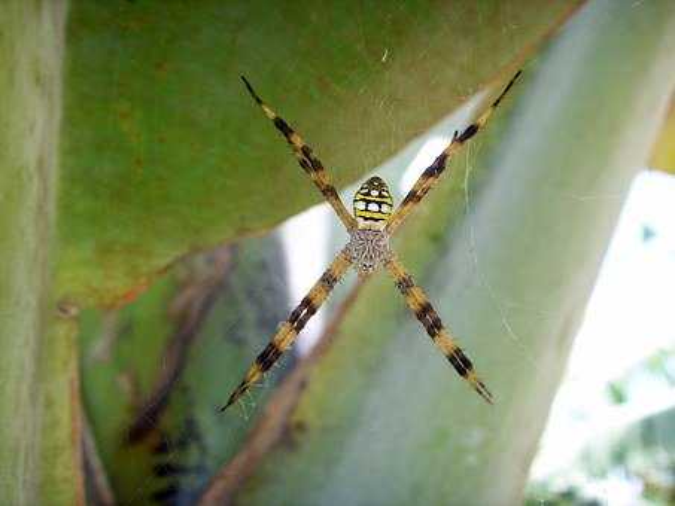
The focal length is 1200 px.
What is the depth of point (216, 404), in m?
0.140
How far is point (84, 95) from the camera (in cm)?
11.3
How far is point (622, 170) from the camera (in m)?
0.131
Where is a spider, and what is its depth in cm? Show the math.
Location: (367, 249)
Opposite edges: (224, 410), (519, 70)
Size in pixels = √((519 - 224)² + (410 - 70)²) = 450 px
Actual size ≈ 5.8 cm
Distance = focal length · actual size / size in pixels = 1200 · 5.8 / 450 = 15.5 cm
